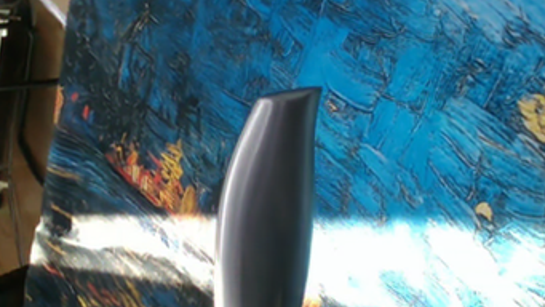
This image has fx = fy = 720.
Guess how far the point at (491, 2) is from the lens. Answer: 29.4 centimeters
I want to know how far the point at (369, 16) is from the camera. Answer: 34.6 centimeters
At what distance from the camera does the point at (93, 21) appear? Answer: 57.7 centimeters
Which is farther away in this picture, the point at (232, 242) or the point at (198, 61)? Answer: the point at (198, 61)
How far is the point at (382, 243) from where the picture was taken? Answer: 34.9 centimeters
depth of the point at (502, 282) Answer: 29.9 centimeters
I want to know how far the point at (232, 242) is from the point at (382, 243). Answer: 20.9 centimeters
